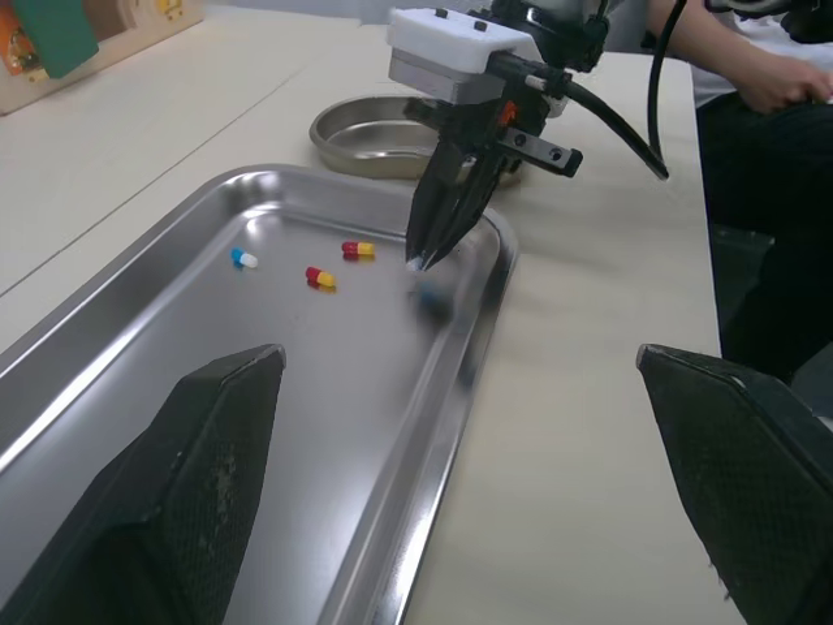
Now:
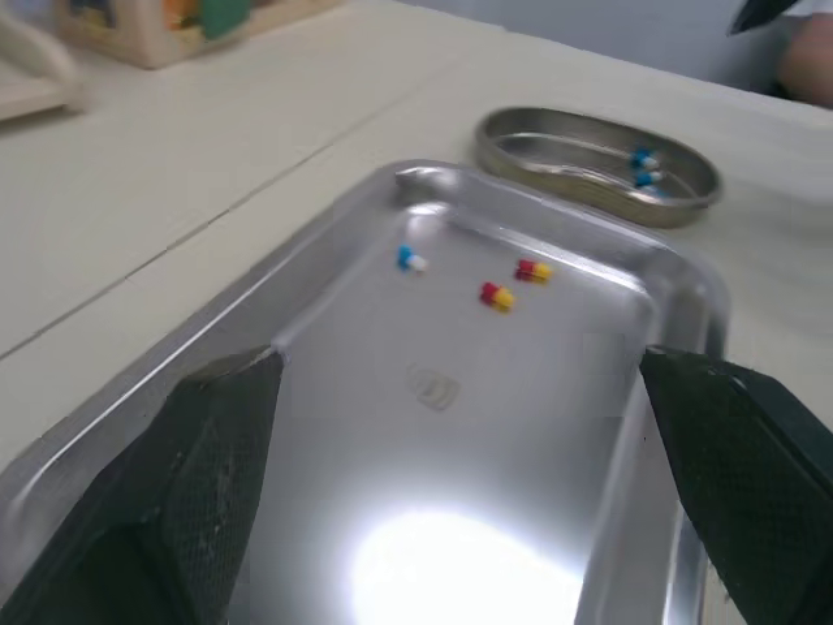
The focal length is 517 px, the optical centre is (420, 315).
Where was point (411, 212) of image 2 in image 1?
[246, 216]
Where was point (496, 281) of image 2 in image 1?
[319, 265]
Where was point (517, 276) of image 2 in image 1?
[344, 257]
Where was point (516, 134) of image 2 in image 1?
[353, 126]
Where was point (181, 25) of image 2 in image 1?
[22, 68]
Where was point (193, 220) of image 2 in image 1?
[40, 256]
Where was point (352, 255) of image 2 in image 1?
[188, 264]
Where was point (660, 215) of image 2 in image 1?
hidden
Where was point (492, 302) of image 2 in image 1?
[318, 285]
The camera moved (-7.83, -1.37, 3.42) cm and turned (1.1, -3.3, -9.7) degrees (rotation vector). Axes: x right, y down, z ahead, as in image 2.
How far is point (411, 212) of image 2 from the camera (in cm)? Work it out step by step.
Same point in image 1: (246, 216)
Lens distortion: small
With the camera's turn undone = (246, 216) rotated by (-1.1, 3.3, 9.7) degrees = (297, 203)
Shift in x = 297 - 411 = -114 px
Pixels from centre = 297 - 420 = -123 px
Depth = (focal length × move right - pixels from centre × move ahead) / shift = (517 × (-7.83) - (-123) × 3.42) / (-114) = (-4048.11 - (-420.66)) / (-114) = -3627.45 / (-114) = 31.8 cm
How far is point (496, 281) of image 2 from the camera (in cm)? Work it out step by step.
Same point in image 1: (319, 265)
Lens distortion: small
With the camera's turn undone = (319, 265) rotated by (-1.1, 3.3, 9.7) degrees = (359, 262)
Shift in x = 359 - 496 = -137 px
Pixels from centre = 359 - 420 = -61 px
Depth = (focal length × move right - pixels from centre × move ahead) / shift = (517 × (-7.83) - (-61) × 3.42) / (-137) = (-4048.11 - (-208.62)) / (-137) = -3839.49 / (-137) = 28.0 cm
